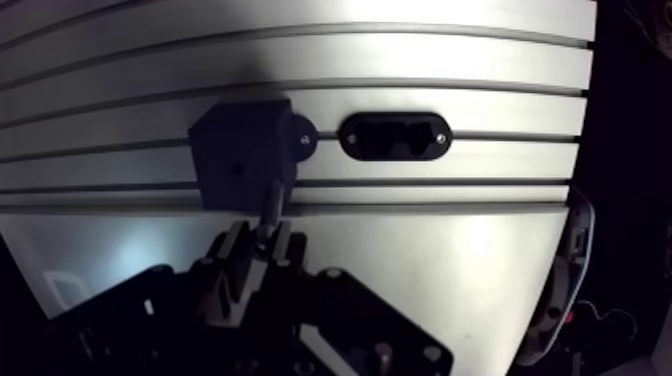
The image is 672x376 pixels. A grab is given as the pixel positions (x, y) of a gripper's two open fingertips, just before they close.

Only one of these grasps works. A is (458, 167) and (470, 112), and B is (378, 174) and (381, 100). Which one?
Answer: B

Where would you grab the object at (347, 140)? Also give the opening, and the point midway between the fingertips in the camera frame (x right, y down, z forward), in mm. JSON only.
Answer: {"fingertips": [[387, 94], [411, 177]], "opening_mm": 85, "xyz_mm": [62, -56, 342]}

